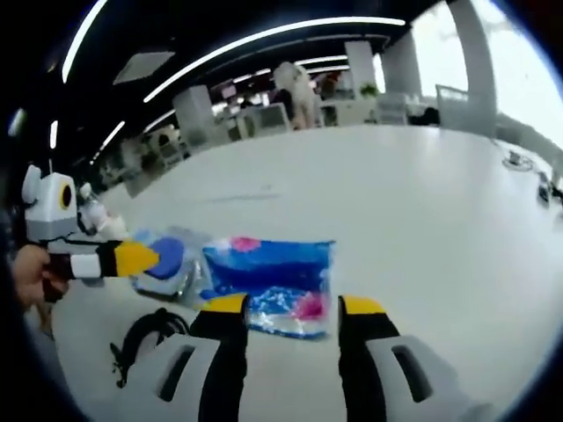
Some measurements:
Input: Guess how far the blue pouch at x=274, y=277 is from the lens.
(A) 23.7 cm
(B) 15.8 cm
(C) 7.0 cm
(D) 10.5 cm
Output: (B) 15.8 cm
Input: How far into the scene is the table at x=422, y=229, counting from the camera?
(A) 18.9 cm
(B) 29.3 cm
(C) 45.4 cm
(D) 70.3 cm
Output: (A) 18.9 cm
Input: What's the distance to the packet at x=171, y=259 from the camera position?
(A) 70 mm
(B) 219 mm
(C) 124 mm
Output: (B) 219 mm
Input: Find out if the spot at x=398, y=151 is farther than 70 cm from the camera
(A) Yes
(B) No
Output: (B) No
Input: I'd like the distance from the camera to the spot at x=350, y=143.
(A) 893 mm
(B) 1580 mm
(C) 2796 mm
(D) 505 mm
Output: (D) 505 mm
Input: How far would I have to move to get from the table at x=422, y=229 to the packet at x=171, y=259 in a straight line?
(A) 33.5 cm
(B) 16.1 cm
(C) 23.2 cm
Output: (A) 33.5 cm
